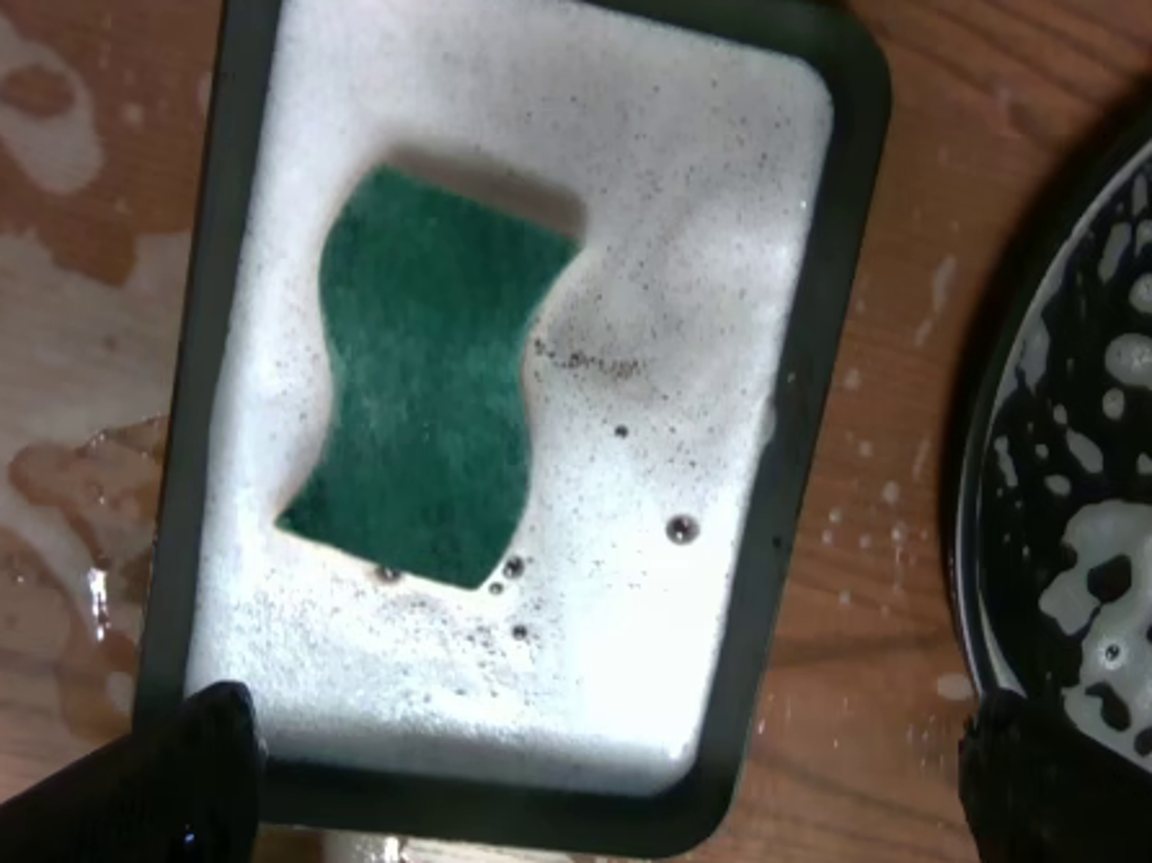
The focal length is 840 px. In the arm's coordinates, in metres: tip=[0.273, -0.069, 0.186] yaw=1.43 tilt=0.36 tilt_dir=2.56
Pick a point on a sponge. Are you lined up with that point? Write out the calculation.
Sponge: at (427, 381)
Spot straight below the gripper: (519, 470)
Offset right in the picture: about -0.028 m
Offset up in the picture: about 0.028 m
Picture right, in the arm's axes = (cos(yaw), sin(yaw)) = (cos(1.43), sin(1.43)) = (0.140, 0.990)
Picture up, in the arm's axes = (-sin(yaw), cos(yaw)) = (-0.990, 0.140)
Move = offset right * picture right + offset up * picture up = -0.028 * (0.140, 0.990) + 0.028 * (-0.990, 0.140) = (-0.032, -0.024) m
Target = tip + move = (0.273, -0.069) + (-0.032, -0.024) = (0.241, -0.093) m
Length of the move = sqrt((-0.032)^2 + (-0.024)^2) = 0.040 m
Lined up (within 0.02 m)? 0.040 >= 0.02, so no
